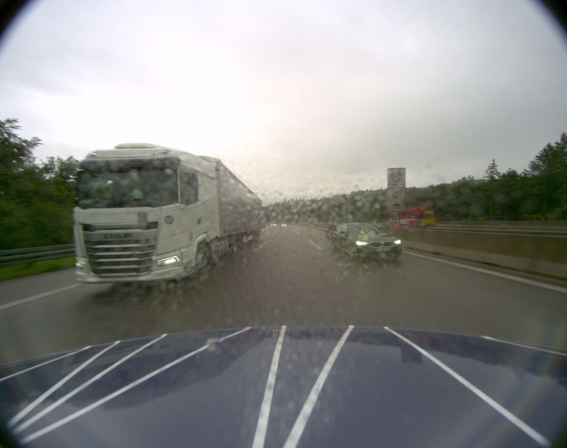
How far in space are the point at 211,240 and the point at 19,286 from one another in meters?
5.87

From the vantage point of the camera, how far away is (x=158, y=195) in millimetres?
6841

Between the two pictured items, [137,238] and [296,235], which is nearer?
[137,238]

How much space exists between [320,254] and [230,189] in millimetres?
5506

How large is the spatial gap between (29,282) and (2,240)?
4885mm

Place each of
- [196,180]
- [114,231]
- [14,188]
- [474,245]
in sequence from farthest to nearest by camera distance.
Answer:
[14,188] > [474,245] > [196,180] > [114,231]

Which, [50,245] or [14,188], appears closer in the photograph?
[50,245]

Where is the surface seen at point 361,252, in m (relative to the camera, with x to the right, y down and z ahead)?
(3.78, 1.29, 9.75)

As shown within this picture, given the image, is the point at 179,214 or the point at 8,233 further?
the point at 8,233

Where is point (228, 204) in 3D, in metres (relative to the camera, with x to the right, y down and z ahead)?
(-2.41, -0.95, 8.59)

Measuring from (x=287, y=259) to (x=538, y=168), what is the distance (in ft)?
247

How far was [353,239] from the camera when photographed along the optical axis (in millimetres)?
9736

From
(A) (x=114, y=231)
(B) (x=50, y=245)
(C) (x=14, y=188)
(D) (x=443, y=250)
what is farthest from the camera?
(C) (x=14, y=188)

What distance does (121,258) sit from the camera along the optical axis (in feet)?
14.7

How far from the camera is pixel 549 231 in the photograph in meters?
18.1

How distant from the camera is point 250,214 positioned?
45.9ft

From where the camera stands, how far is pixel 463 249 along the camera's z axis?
292 inches

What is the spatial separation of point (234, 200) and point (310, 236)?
1432 cm

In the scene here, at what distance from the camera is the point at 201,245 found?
5782mm

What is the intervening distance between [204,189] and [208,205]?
54cm

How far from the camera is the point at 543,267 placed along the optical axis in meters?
5.09

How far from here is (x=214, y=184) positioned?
23.2 feet

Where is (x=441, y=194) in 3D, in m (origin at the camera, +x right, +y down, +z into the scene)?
(45.44, -9.09, 57.81)
